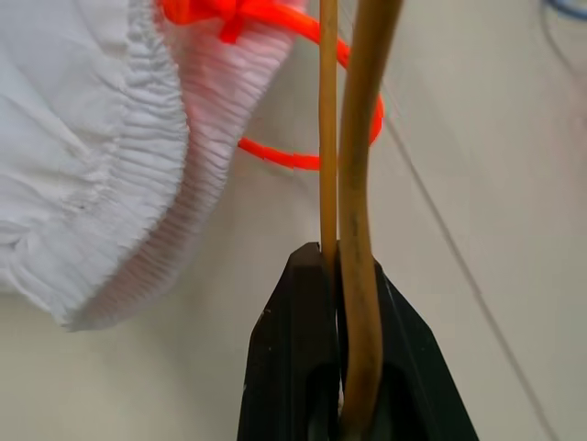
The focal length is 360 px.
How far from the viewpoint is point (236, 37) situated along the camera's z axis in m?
0.090

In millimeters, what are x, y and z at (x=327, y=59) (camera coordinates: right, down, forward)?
(8, -35, 78)

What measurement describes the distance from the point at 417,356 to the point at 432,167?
0.182 meters

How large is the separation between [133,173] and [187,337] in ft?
0.233

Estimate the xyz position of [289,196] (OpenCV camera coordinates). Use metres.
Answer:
(0.000, -0.010, 0.157)

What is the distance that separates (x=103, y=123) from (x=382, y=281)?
0.074 meters

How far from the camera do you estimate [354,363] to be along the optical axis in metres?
0.061

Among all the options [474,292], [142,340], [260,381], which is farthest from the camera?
[474,292]

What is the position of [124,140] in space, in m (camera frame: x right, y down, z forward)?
(-0.038, -0.018, 0.082)

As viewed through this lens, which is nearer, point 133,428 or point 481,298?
point 133,428

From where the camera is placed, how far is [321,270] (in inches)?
2.84

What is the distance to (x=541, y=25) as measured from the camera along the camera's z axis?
1.037 feet

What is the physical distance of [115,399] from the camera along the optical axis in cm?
12.2

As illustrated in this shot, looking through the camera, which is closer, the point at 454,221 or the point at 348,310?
the point at 348,310

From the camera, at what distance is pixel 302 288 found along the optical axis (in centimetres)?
6.8

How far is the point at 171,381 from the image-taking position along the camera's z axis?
129 millimetres

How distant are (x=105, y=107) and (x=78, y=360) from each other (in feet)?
0.266

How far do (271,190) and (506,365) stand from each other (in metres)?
0.172

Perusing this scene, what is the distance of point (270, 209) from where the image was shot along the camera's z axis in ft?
0.493

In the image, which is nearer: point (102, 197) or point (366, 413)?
point (366, 413)

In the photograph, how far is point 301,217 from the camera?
0.156 metres

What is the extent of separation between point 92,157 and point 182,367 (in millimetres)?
81

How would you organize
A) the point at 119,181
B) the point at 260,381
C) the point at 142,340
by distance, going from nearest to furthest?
1. the point at 260,381
2. the point at 119,181
3. the point at 142,340
